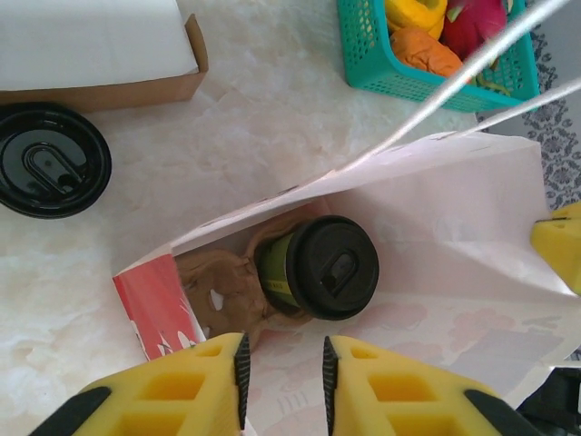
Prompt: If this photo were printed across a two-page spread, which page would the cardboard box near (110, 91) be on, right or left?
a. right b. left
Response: b.

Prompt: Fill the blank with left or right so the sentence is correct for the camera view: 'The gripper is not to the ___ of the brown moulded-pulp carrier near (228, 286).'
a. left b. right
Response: a.

